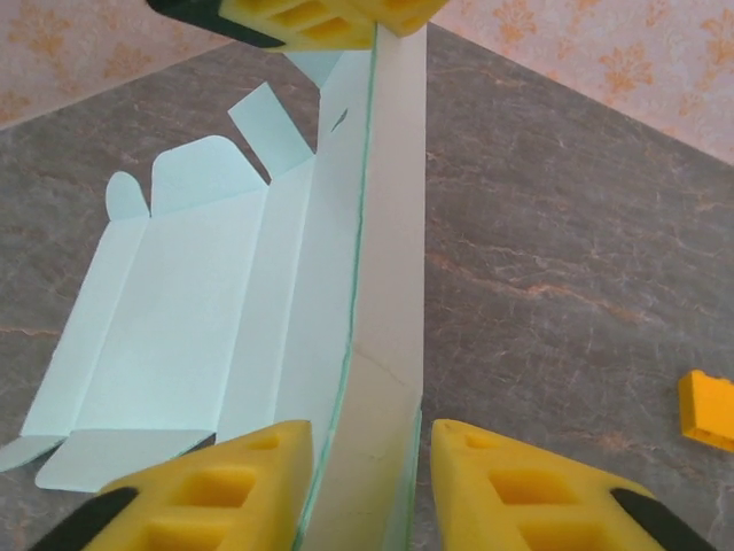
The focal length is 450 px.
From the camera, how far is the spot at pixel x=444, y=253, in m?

0.35 metres

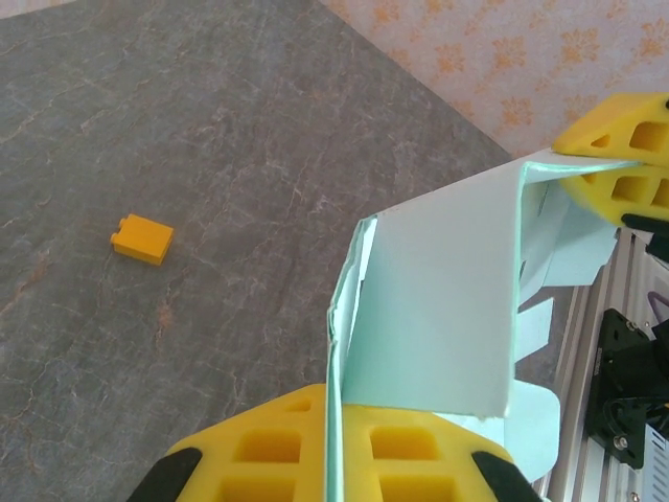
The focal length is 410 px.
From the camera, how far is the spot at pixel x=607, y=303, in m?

0.57 metres

